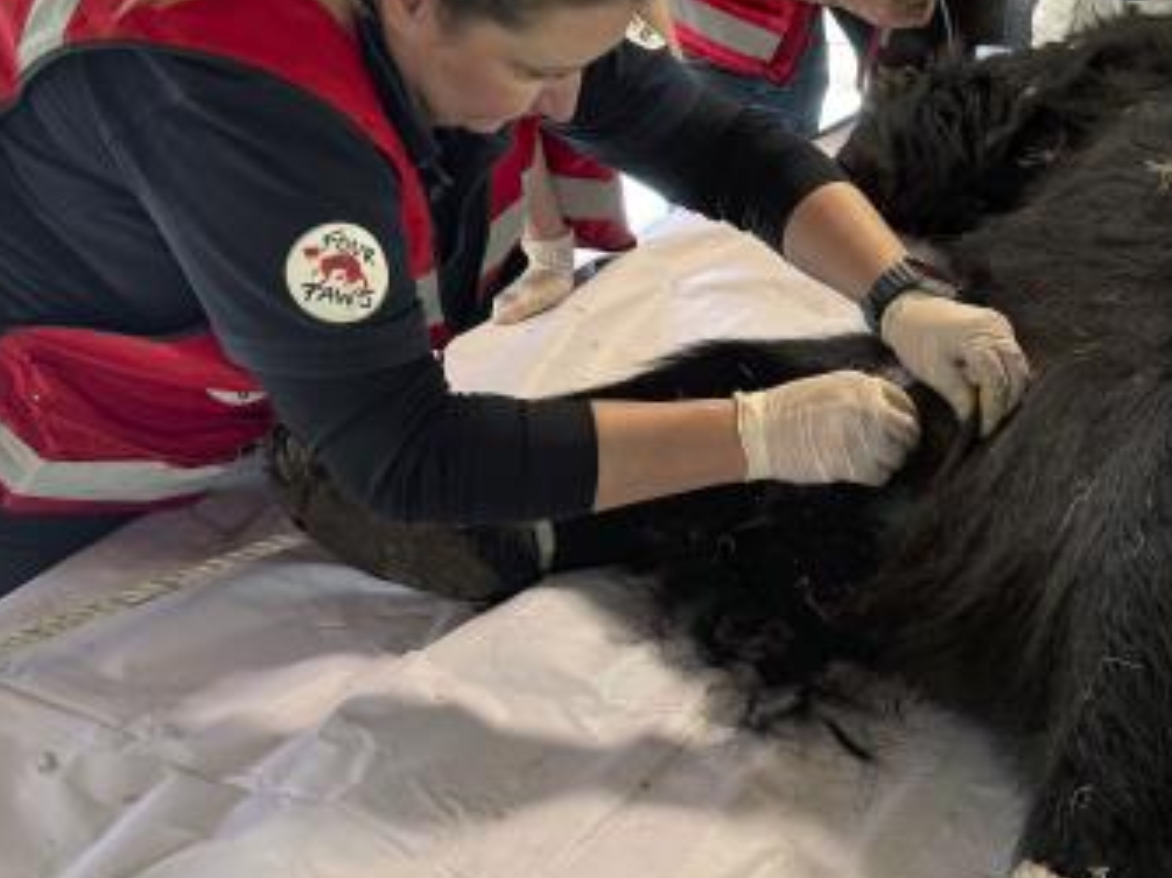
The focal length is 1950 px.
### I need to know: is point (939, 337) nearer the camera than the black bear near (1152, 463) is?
no

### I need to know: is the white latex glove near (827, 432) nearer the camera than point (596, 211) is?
yes

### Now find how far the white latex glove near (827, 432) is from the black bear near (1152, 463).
approximately 0.27 m

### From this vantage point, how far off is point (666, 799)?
approximately 1.41 m

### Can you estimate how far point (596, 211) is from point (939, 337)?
approximately 1.04 m

